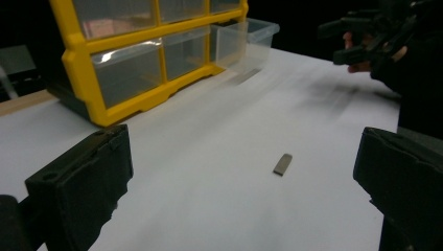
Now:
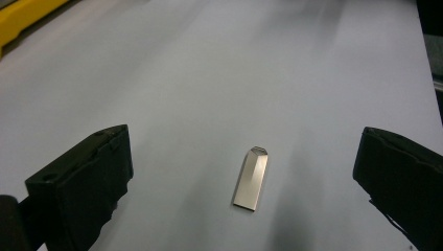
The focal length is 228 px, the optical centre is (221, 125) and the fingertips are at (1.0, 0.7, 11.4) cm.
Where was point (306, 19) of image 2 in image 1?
[327, 101]
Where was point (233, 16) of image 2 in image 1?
[285, 97]
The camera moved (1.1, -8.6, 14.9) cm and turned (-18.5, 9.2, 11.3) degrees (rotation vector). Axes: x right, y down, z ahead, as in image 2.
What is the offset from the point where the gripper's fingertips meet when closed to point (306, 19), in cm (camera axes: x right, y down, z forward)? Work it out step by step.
Match in image 1: (327, 101)
Lens distortion: small
Corrected for the turn = (327, 101) rotated by (18.5, -9.2, -11.3) degrees = (279, 7)
Parallax in x = 279 - 306 = -27 px
Pixels from centre = 279 - 221 = 58 px
Depth = (focal length * move right - pixels from centre * move ahead) / parallax = (228 * 1.1 - 58 * 14.9) / (-27) = (250.8 - 864.2) / (-27) = -613.4 / (-27) = 22.7 cm
Right of the camera ~ 8.6 cm
Down from the camera ~ -10.7 cm
Offset = (right, down, depth) - fingertips = (8.6, -10.7, 22.7) - (1.0, 0.7, 11.4) = (7.6, -11.4, 11.3) cm
Is that point where the fingertips would close? no
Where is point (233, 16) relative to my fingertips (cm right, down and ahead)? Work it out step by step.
Match in image 1: (285, 97)
Lens distortion: small
Corrected for the turn = (285, 97) rotated by (18.5, -9.2, -11.3) degrees = (237, 9)
Parallax in y = 9 - 16 = -7 px, too small to triangulate
Estimated depth ~ 23.7 cm
Right of the camera ~ 1.2 cm
Down from the camera ~ -11.5 cm
Offset = (right, down, depth) - fingertips = (1.2, -11.5, 23.7) - (1.0, 0.7, 11.4) = (0.2, -12.2, 12.3) cm
Is that point where the fingertips would close? no
